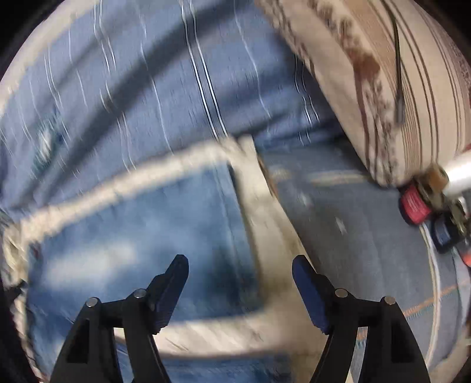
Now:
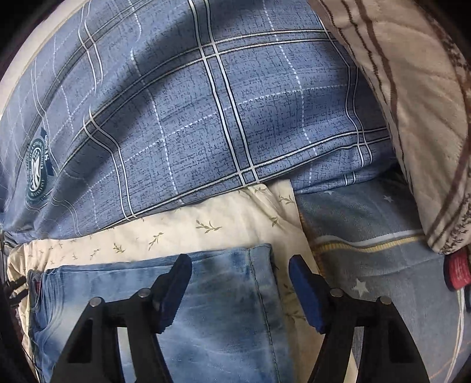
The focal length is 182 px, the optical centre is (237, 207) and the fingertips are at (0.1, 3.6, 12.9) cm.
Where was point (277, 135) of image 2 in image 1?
[241, 104]
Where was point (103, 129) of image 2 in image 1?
[113, 101]
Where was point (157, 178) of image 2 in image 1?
[153, 135]
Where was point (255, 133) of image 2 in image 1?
[225, 103]
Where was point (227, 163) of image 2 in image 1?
[205, 124]
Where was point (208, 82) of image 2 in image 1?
[192, 68]
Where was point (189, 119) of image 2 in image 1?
[178, 93]
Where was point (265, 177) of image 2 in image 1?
[232, 133]
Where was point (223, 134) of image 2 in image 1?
[202, 103]
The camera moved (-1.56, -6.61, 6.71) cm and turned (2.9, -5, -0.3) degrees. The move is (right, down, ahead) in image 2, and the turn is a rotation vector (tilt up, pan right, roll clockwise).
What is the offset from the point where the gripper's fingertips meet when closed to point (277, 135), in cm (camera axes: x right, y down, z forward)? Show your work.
Match in image 1: (241, 104)
Lens distortion: too large to triangulate
Estimated depth ~ 18.1 cm
Right of the camera ~ 4.2 cm
Down from the camera ~ -7.6 cm
Offset = (right, down, depth) - fingertips = (4.2, -7.6, 18.1) - (0.1, 3.6, 12.9) = (4.1, -11.2, 5.2) cm
Between the fingers? no
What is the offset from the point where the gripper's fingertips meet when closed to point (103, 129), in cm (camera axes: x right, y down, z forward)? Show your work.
Match in image 1: (113, 101)
Lens distortion: too large to triangulate
Estimated depth ~ 15.9 cm
Right of the camera ~ -16.2 cm
Down from the camera ~ -9.3 cm
Offset = (right, down, depth) - fingertips = (-16.2, -9.3, 15.9) - (0.1, 3.6, 12.9) = (-16.3, -12.9, 3.0) cm
Between the fingers? no
